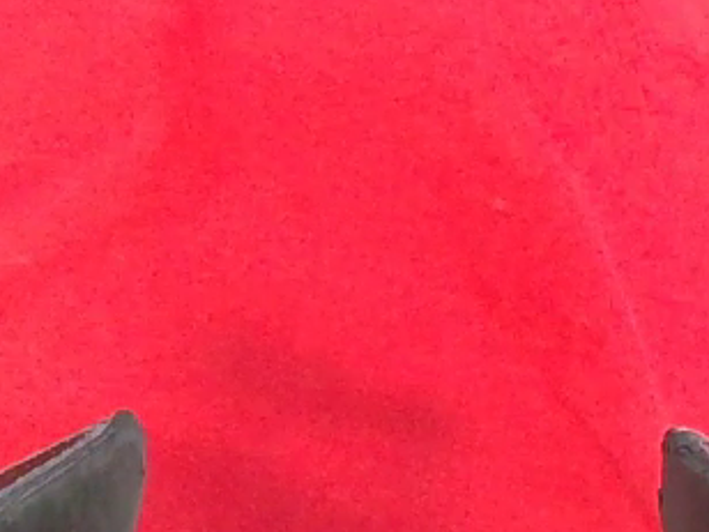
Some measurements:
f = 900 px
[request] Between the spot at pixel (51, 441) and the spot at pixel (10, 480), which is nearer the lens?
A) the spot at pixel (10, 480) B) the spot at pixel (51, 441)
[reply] A) the spot at pixel (10, 480)
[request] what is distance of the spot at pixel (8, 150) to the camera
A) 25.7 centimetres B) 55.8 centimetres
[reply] A) 25.7 centimetres
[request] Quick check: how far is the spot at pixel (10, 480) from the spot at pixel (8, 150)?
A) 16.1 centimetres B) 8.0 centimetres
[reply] A) 16.1 centimetres
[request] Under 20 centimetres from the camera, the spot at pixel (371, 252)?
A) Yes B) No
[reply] B) No
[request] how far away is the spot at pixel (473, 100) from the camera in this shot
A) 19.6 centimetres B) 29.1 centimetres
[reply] B) 29.1 centimetres
